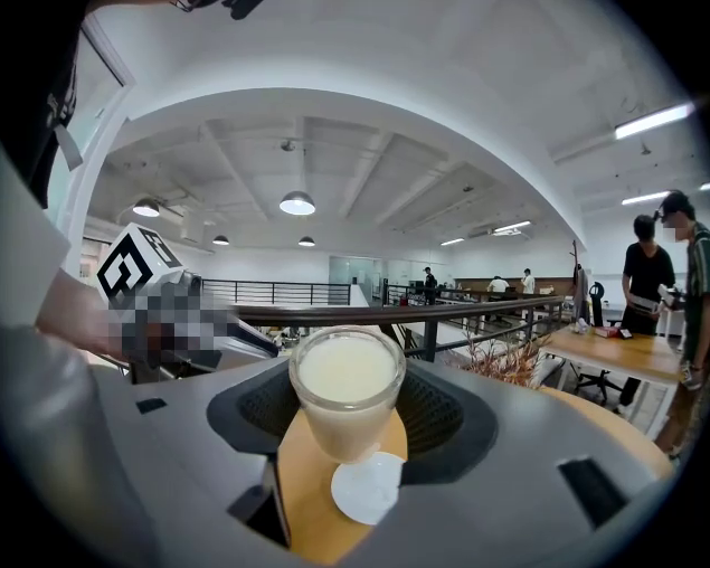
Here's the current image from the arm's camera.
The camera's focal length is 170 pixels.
Does the surface at 356,335 lie farther from the camera than the surface at 310,242?
no

Estimate the depth separation of the surface at 332,189 relative to the surface at 363,163. Answer in m.
1.02m

How far back from the lens is the surface at 239,275? Answer in m.
5.59m

Let me know the depth of the surface at 378,237. Answer in m.
6.24m

The surface at 395,273 from the surface at 363,163, distance? Answer in m.
4.35m

What's the z-distance of the surface at 395,273 from the camera? Answer in m.
6.63m

